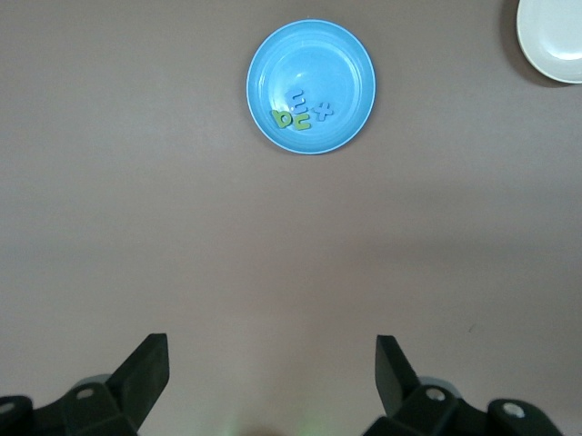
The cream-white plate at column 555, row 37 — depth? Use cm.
53.1

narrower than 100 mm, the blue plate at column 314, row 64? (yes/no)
no

